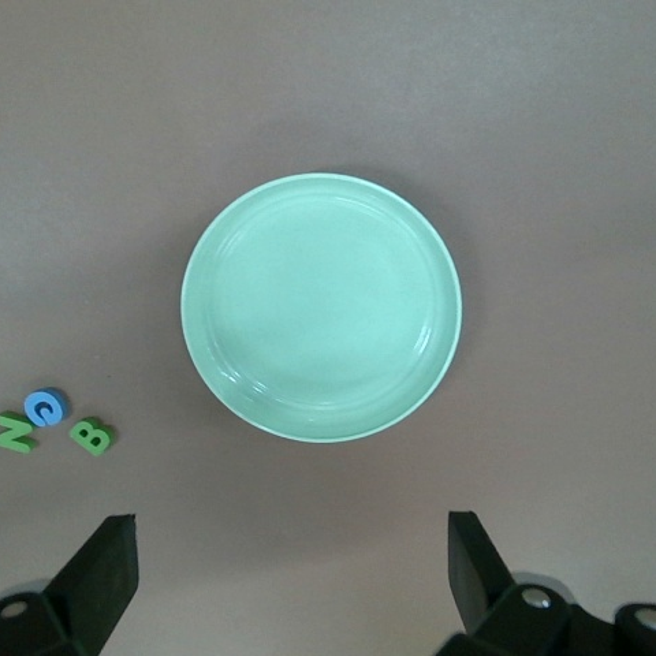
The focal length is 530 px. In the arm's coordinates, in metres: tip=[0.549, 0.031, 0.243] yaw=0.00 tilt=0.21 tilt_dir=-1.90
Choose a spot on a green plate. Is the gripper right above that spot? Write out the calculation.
Green plate: pixel (321, 290)
Going straight down, the gripper lands at: (330, 309)
Error right in the image ≈ -0.007 m
Error up in the image ≈ 0.015 m
Image right, in the arm's axes = (cos(yaw), sin(yaw)) = (cos(0.00), sin(0.00)) = (1.000, 0.000)
Image up, in the arm's axes = (-sin(yaw), cos(yaw)) = (0.000, 1.000)
Move = error right × image right + error up × image up = -0.007 × (1.000, 0.000) + 0.015 × (0.000, 1.000) = (-0.007, 0.015) m
Target = tip + move = (0.549, 0.031) + (-0.007, 0.015) = (0.542, 0.046) m
Distance to move = √((-0.007)² + 0.015²) = 0.017 m
Lined up (within 0.02 m)? 0.017 < 0.02, so yes
